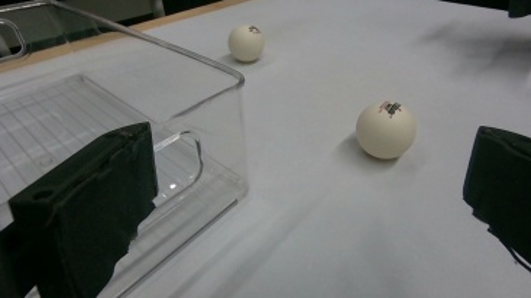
Q1. For my lab report, what is the width of the white ping-pong ball located at (385,128)? Reply in plain English.
A1. 3.8cm or so.

